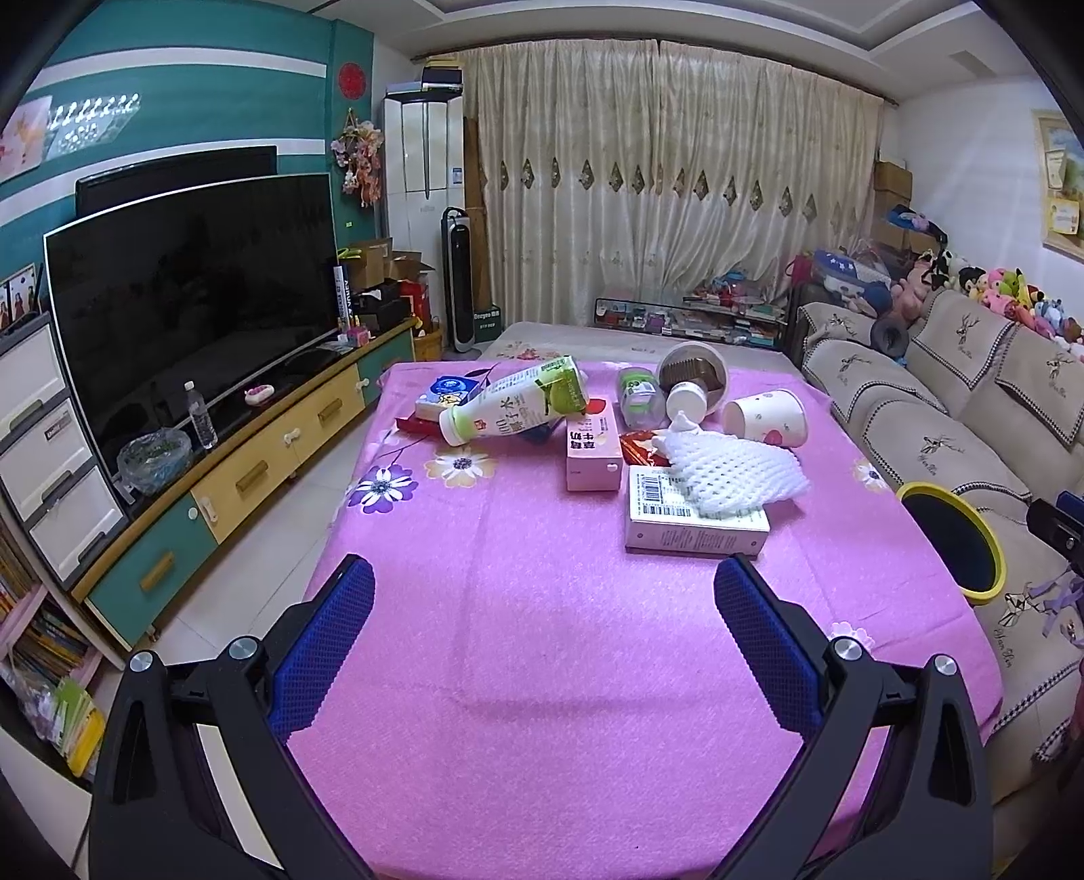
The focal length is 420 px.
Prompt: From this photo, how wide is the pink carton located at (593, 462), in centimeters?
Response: The pink carton located at (593, 462) measures 4.8 centimeters across.

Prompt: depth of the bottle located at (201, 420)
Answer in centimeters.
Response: The estimated depth of the bottle located at (201, 420) from the camera is 102.2 centimeters.

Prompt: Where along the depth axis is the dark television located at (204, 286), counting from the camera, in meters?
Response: The camera sees the dark television located at (204, 286) at a depth of 1.088 meters.

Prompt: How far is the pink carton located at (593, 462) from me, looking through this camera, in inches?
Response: The range from the camera to the pink carton located at (593, 462) is 14.1 inches.

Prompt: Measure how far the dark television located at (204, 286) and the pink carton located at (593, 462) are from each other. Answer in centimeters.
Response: As the crow flies, the dark television located at (204, 286) to the pink carton located at (593, 462) is 159.4 centimeters.

